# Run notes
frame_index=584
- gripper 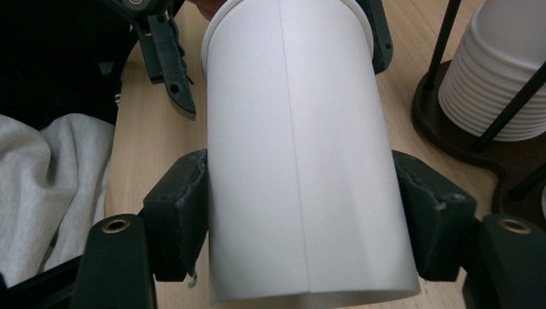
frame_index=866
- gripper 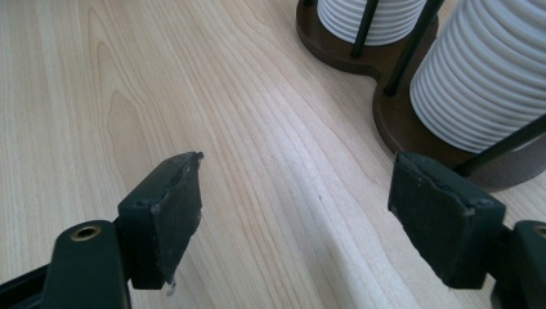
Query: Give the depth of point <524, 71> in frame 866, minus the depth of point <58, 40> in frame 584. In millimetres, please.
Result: -168
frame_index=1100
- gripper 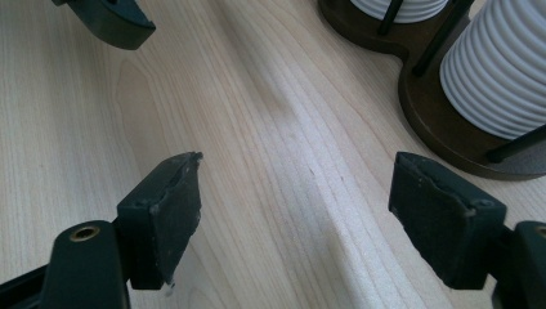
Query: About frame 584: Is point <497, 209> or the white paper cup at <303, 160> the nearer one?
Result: white paper cup at <303, 160>
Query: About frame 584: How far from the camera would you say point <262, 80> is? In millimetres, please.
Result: 77
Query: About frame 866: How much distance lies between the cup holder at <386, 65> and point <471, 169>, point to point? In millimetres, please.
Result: 88
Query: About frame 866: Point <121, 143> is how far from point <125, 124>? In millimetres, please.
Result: 15
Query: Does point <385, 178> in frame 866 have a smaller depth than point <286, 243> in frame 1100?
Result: No.
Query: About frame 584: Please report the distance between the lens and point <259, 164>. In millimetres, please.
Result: 69
